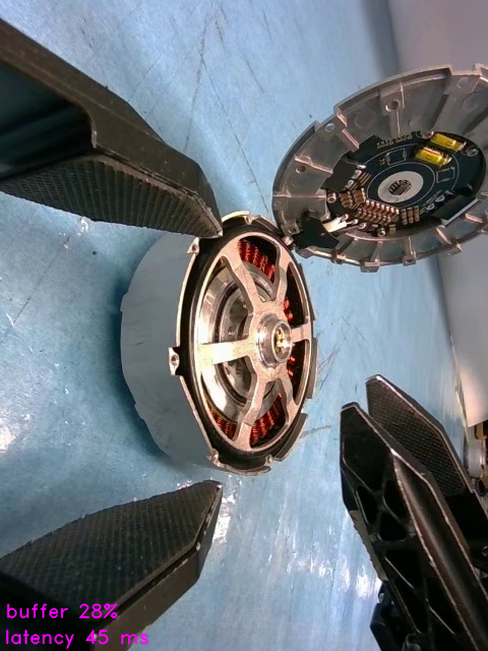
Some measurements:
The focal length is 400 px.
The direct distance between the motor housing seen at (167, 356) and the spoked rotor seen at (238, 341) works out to thirty-three millimetres.
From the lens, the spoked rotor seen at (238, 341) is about one hundred thirty-five millimetres away.
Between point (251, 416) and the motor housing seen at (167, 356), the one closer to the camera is the motor housing seen at (167, 356).
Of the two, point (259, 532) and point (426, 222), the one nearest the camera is point (426, 222).
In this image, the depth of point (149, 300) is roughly one hundred fifteen millimetres.
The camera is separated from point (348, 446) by one hundred nineteen millimetres.
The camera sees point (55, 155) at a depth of sixty-one millimetres.
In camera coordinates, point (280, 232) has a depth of one hundred sixty-one millimetres.
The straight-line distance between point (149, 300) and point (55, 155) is fifty-seven millimetres.
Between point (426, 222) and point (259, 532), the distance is one hundred sixty-six millimetres.
